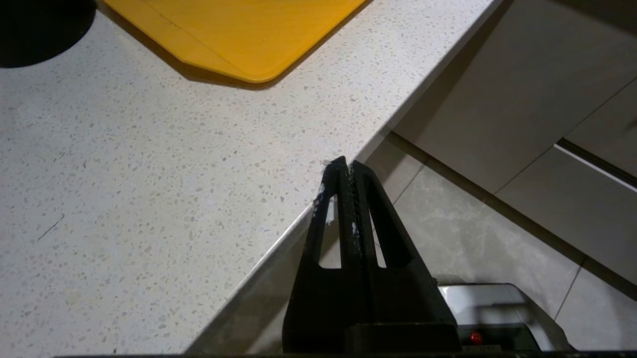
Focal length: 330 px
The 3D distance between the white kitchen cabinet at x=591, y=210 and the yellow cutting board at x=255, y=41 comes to 94.2 cm.
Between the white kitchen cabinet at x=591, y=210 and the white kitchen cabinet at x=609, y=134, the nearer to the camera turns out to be the white kitchen cabinet at x=609, y=134.
